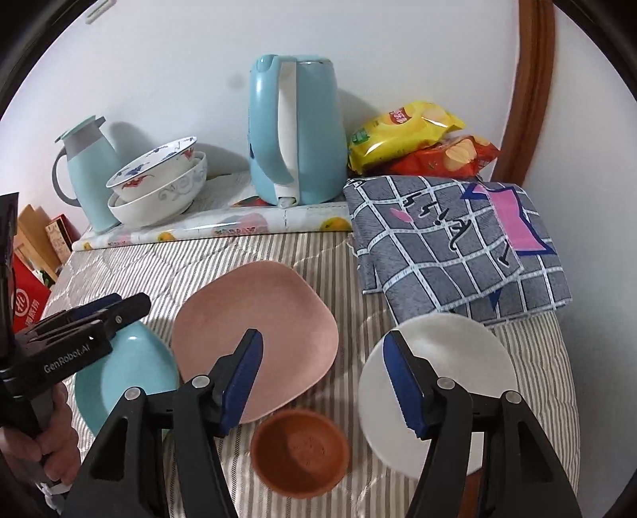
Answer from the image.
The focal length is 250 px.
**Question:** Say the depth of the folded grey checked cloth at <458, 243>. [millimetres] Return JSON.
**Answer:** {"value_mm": 235}

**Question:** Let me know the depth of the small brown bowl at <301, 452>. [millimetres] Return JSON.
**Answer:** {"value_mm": 155}

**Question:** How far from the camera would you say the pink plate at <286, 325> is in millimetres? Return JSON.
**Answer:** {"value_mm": 232}

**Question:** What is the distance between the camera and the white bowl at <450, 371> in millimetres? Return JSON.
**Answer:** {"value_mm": 168}

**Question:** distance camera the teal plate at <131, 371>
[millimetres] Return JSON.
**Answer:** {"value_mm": 168}

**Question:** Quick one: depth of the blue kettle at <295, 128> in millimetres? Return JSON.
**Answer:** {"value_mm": 244}

